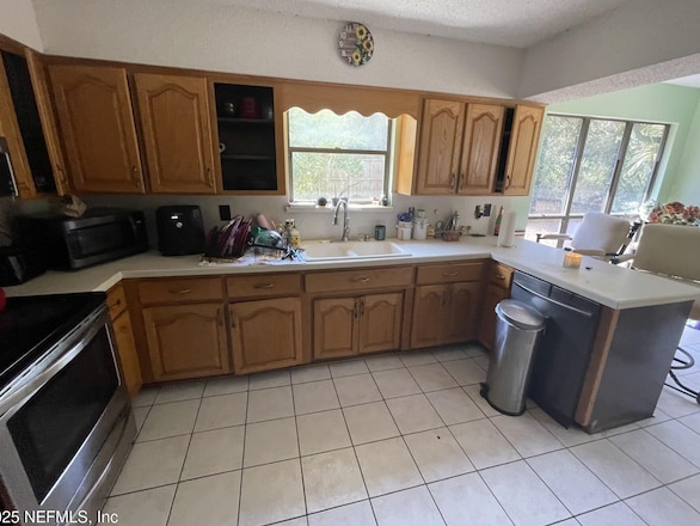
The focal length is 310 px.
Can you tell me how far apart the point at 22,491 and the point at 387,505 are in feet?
4.49

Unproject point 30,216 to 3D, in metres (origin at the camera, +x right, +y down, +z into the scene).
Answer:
(-1.84, -0.27, 1.80)

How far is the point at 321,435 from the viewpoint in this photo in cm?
186

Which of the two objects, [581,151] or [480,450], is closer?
[480,450]

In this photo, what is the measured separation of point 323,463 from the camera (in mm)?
1690

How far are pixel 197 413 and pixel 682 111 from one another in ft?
20.0

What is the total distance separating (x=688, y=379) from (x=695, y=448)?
88 cm

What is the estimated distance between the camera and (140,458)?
169 cm

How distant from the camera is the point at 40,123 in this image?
1.78 meters

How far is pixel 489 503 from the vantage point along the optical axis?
151 centimetres

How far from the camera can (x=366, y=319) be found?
2.38 meters

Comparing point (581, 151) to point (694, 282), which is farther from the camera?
point (581, 151)

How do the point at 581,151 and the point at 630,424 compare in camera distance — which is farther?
the point at 581,151

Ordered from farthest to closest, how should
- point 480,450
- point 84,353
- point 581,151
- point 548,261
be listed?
1. point 581,151
2. point 548,261
3. point 480,450
4. point 84,353

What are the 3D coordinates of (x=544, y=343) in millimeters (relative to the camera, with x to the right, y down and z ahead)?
(1257, 519, 2011)

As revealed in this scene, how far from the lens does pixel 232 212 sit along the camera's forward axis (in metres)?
2.44

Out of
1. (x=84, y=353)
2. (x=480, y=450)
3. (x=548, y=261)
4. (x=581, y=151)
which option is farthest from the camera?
(x=581, y=151)

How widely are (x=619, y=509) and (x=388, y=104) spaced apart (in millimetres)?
2702

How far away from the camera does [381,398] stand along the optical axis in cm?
216

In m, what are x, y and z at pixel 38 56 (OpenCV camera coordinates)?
(-1.79, -1.18, 1.77)

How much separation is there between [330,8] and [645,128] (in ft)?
13.8

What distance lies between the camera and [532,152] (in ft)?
8.91

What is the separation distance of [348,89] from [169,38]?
1.17 meters
